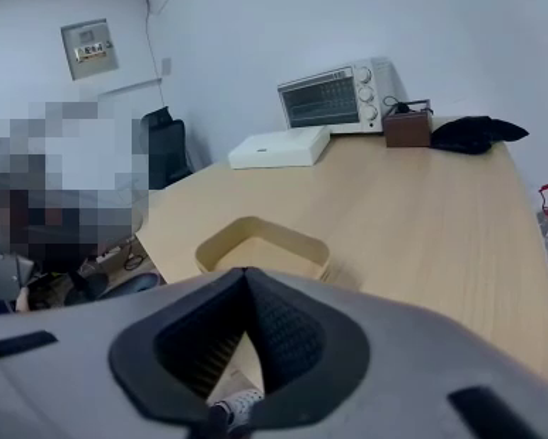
<question>Quick one: depth of the container near <262, 247> in centimeters? Leave out the unit.</question>
<answer>34.0</answer>
